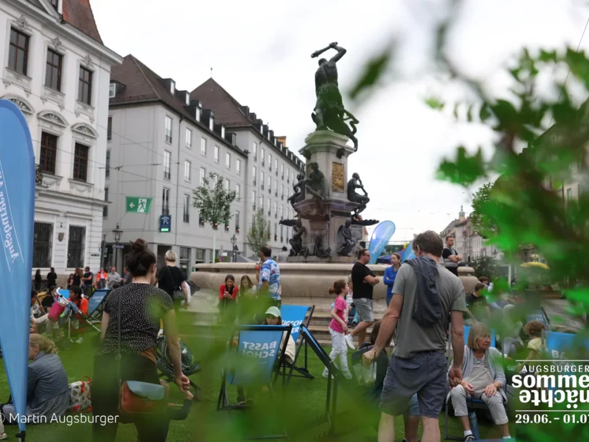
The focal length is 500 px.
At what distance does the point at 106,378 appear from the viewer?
0.88 metres

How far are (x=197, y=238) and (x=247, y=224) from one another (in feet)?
33.9

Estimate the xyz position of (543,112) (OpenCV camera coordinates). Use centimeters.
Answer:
(36, -16, 73)

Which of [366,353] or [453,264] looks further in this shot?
[453,264]

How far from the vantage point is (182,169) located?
4032cm

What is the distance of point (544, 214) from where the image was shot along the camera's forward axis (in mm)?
744

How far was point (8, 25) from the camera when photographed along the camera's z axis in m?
21.5

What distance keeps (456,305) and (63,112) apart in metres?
25.3

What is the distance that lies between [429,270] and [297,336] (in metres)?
3.01

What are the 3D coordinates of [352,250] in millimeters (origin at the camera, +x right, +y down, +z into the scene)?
(1818, 910, 15625)

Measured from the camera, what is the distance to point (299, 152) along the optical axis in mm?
881

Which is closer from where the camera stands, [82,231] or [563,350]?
[563,350]

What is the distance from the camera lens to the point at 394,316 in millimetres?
3932

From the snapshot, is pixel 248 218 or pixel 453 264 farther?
pixel 248 218

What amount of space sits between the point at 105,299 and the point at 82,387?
8.12 ft

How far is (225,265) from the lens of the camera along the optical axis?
13743 millimetres

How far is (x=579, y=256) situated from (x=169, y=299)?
24.8 inches

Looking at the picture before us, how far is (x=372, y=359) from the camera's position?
386cm

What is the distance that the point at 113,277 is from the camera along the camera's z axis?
18.5 m

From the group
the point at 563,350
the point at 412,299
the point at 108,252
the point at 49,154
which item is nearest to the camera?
the point at 563,350

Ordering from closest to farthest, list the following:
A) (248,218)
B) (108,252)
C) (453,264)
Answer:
(453,264) → (108,252) → (248,218)

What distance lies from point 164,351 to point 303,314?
19.2ft

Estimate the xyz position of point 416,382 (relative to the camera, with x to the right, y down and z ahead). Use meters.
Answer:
(0.92, 1.21, 3.75)
